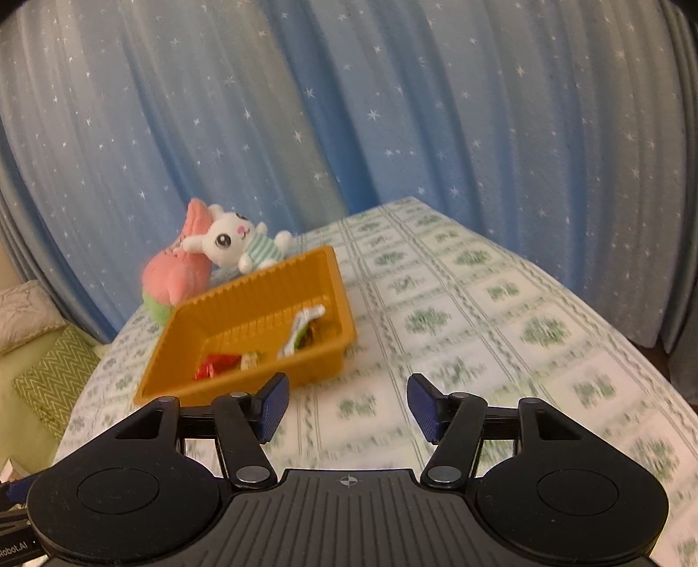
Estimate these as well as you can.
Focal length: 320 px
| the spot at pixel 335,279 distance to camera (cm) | 38.2 |
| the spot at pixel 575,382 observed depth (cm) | 22.4 |
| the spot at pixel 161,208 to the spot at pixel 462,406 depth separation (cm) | 78.8 |
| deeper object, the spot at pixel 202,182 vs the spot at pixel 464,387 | spot at pixel 202,182 |
